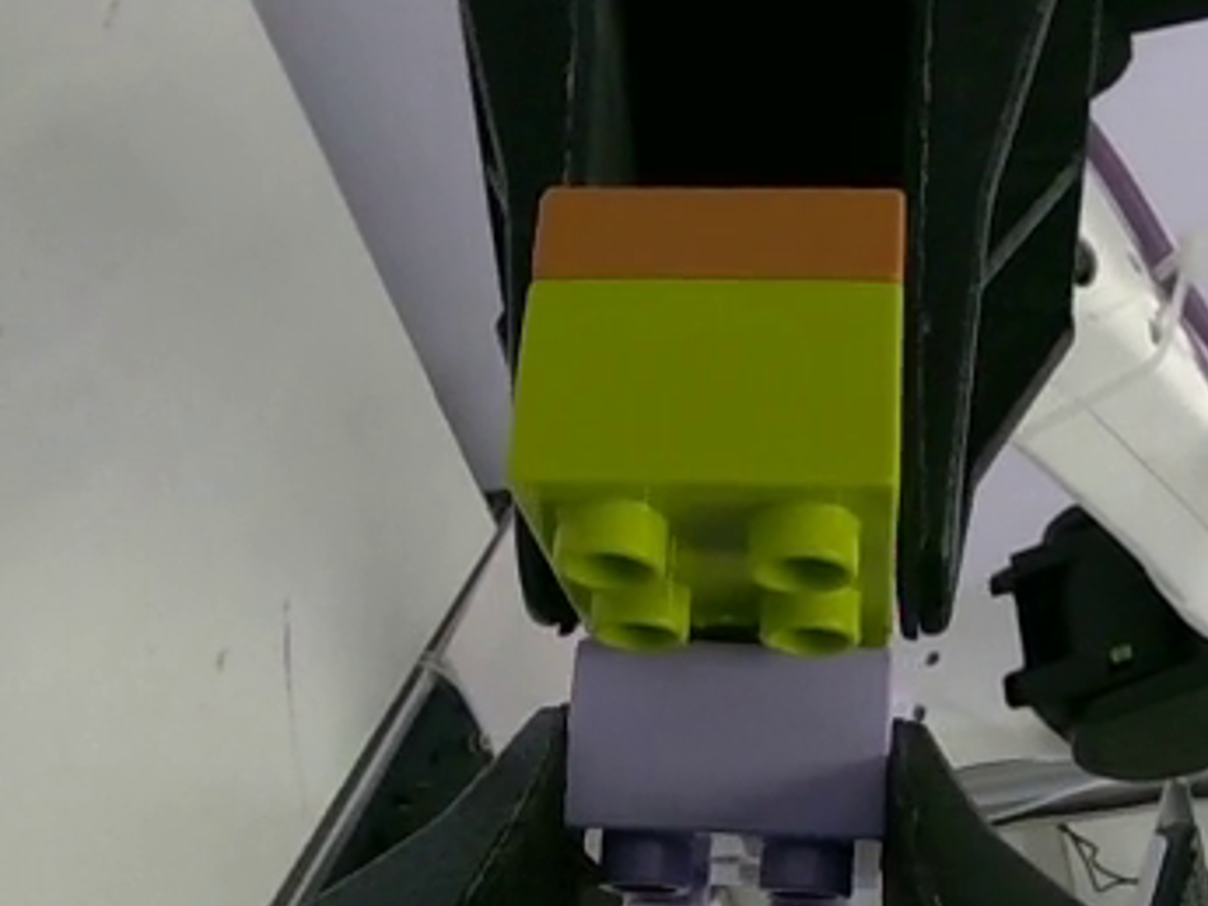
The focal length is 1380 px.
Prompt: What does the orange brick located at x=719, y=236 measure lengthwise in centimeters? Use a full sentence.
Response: The object referred to as the orange brick located at x=719, y=236 is roughly 3 centimeters long.

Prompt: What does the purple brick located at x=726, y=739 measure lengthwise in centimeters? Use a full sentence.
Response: The object referred to as the purple brick located at x=726, y=739 is roughly 3 centimeters long.

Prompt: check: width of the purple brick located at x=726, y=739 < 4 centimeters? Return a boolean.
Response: True

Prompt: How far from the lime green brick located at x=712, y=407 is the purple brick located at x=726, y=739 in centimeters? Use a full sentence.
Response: The distance of the purple brick located at x=726, y=739 from the lime green brick located at x=712, y=407 is about 4 centimeters.

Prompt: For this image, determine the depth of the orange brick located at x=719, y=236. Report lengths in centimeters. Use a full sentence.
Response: Relative to the camera, the orange brick located at x=719, y=236 sits at a depth of 11 centimeters.

